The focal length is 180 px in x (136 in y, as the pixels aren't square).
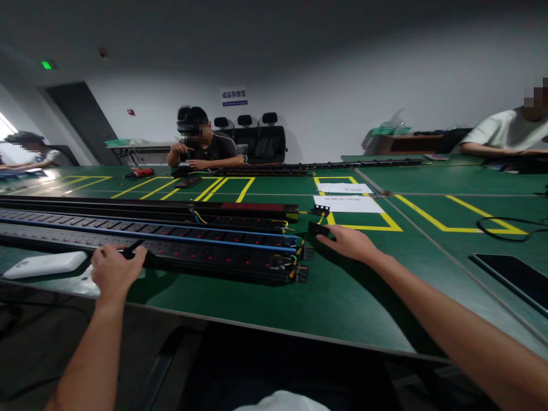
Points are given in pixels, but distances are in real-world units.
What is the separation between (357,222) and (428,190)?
474 mm

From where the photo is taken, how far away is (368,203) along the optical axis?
0.707m

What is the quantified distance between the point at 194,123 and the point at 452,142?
2333mm

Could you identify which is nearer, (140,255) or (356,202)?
(140,255)

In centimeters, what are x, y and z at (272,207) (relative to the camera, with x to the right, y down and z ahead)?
(-0.7, 1.1, 58.4)

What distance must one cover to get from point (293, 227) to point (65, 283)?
2.000 feet

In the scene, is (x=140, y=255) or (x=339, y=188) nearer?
(x=140, y=255)

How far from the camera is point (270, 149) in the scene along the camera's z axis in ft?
8.903

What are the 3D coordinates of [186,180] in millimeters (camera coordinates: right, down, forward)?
(-508, -194, 976)

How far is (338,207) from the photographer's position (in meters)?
0.675

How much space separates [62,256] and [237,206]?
0.500 m

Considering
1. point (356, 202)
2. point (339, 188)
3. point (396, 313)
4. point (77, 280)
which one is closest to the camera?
point (396, 313)

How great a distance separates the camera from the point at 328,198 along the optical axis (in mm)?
751

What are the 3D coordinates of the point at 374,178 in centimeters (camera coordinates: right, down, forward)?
(50.0, -18.3, 98.2)

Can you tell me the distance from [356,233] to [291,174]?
680 mm

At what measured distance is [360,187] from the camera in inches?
33.77

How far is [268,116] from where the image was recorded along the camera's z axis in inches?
102.87

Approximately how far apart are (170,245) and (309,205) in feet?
1.582

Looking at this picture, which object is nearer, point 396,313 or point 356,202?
point 396,313

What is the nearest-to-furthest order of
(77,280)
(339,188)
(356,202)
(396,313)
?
(396,313) → (77,280) → (356,202) → (339,188)

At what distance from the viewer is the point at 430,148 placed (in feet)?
6.509

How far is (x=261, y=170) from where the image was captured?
1.047m

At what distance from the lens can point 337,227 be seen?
0.462m
